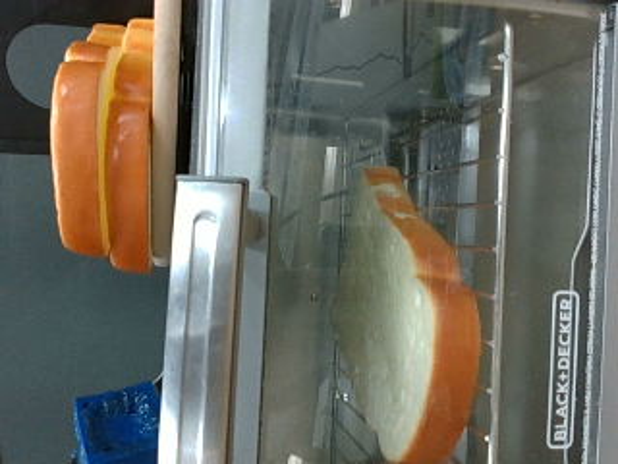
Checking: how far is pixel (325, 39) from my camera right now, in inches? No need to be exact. 9 inches.
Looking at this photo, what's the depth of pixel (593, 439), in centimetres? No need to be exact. 24 centimetres.
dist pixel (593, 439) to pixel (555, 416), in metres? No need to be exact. 0.02 metres.
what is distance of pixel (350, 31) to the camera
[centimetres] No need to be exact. 23 centimetres.
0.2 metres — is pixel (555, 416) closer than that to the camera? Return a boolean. False
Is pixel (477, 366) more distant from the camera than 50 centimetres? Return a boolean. False
